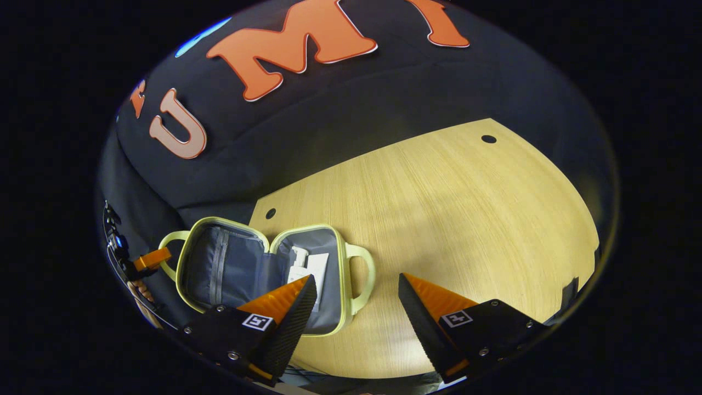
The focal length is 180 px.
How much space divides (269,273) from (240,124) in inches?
17.89

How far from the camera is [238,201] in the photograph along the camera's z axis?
0.614 metres

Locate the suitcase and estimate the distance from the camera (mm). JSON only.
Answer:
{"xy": [263, 269], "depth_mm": 367}

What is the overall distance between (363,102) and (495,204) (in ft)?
1.496

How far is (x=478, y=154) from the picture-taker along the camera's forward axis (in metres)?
0.420

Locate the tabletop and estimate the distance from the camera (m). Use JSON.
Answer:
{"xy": [439, 219], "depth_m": 0.371}

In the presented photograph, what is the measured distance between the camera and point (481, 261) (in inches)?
10.42

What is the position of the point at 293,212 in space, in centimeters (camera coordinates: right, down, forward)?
(-20.3, 3.8, 59.4)

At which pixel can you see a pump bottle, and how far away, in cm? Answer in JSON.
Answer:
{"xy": [298, 263], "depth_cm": 40.4}

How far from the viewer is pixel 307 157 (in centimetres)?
56.6

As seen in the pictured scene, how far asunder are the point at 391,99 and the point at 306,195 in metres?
0.463

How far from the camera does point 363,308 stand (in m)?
0.309

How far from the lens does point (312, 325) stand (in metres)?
0.299

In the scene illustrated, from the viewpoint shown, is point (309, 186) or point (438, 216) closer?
point (438, 216)

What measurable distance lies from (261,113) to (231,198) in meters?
0.401

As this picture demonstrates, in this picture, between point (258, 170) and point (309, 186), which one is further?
point (309, 186)

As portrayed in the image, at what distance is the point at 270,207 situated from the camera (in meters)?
0.672

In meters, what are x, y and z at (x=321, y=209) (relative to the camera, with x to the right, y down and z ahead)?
(-0.094, 0.024, 0.546)

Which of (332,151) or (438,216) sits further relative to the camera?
(332,151)

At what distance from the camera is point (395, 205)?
44.8cm
